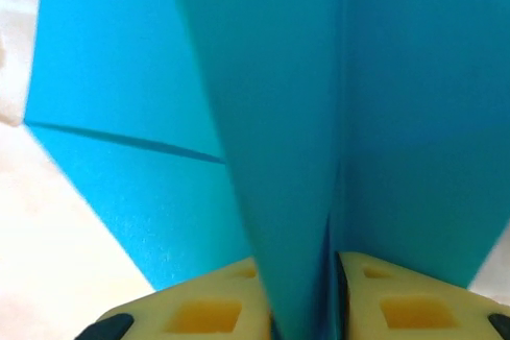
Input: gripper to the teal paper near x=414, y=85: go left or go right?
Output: Right
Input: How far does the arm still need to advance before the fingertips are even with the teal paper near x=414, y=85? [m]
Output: 0.018 metres
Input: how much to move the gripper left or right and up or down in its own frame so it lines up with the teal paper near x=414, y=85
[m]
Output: 0.023 metres right, 0.038 metres up
